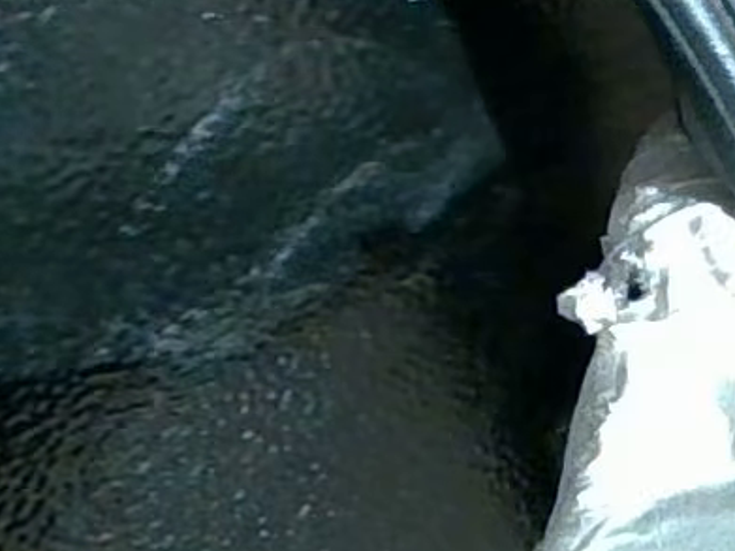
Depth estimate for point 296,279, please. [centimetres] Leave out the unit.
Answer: 11.6
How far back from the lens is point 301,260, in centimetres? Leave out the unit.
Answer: 11.6
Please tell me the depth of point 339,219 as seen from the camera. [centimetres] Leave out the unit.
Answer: 11.7
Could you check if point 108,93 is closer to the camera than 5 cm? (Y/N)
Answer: N.
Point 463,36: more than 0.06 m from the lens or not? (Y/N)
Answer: Y.
